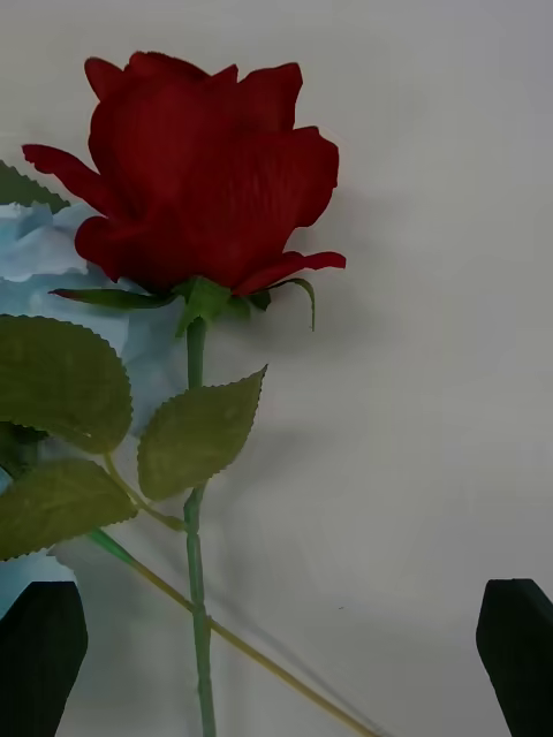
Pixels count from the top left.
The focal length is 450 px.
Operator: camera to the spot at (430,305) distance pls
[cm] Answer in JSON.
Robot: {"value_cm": 18}
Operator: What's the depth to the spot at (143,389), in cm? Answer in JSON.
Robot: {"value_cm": 19}
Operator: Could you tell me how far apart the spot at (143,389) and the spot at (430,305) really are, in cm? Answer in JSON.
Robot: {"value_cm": 12}
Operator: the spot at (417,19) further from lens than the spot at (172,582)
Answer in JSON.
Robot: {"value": false}
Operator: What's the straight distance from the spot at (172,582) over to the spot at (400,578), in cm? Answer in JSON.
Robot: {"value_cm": 10}
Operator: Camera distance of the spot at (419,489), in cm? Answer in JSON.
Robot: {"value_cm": 18}
